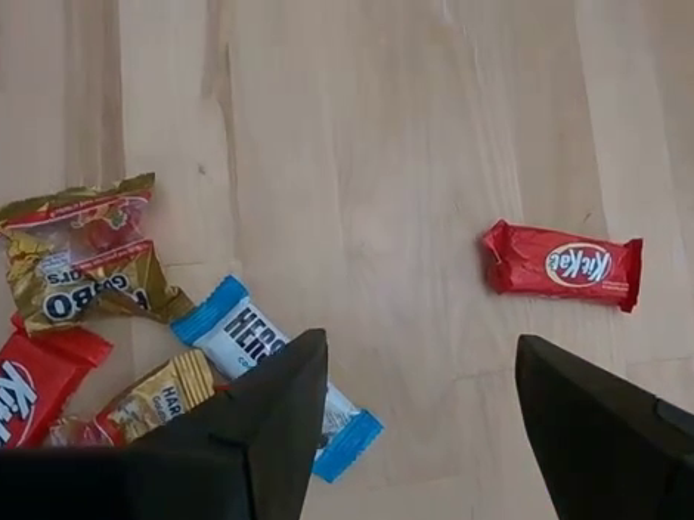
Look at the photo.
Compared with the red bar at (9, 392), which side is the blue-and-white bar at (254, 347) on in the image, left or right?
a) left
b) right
b) right
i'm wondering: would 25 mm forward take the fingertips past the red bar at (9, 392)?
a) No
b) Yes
a) No
